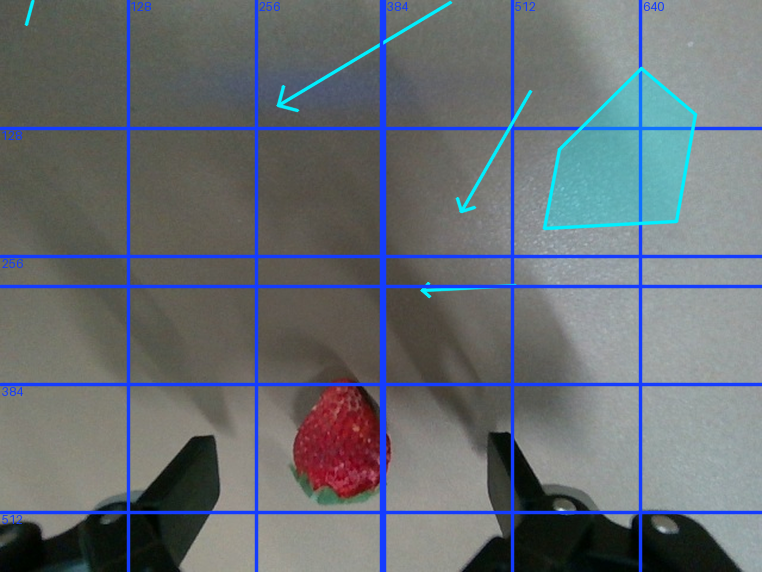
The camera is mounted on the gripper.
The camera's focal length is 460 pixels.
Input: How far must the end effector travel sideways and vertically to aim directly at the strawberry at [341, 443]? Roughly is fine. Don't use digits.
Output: left two millimetres and up sixteen millimetres
